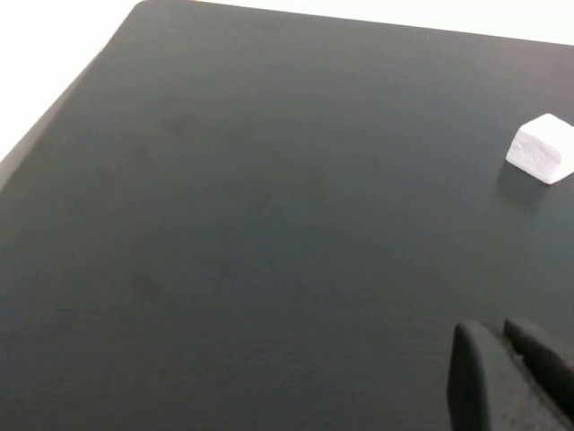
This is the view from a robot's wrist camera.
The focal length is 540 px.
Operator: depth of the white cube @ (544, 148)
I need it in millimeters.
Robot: Roughly 356 millimeters
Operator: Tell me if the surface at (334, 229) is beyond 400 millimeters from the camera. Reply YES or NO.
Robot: NO
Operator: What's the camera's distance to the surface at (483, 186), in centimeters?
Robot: Roughly 35 centimeters
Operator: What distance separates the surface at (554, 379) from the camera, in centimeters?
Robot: Roughly 9 centimeters
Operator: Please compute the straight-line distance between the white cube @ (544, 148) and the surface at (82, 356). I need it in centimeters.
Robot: Roughly 30 centimeters
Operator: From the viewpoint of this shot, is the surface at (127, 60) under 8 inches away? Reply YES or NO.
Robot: NO
